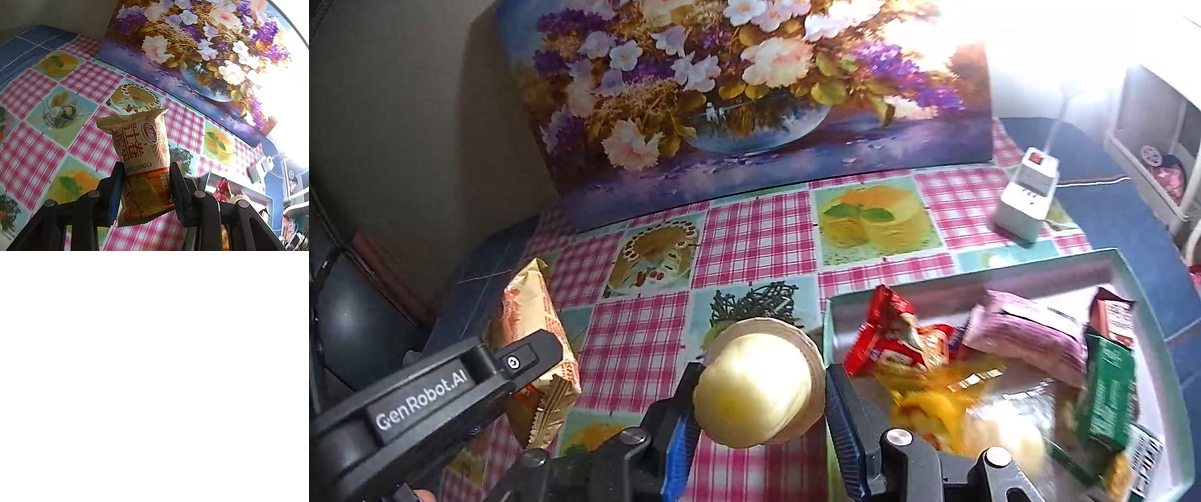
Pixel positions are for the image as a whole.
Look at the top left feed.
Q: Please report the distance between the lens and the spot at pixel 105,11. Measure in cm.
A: 36.8 cm
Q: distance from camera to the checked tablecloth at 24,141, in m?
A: 0.189 m
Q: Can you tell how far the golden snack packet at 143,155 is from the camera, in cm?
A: 10.2 cm
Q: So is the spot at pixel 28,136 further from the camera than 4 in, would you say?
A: Yes
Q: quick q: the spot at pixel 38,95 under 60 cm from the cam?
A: Yes
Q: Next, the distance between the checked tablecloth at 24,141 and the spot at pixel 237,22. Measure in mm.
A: 520 mm
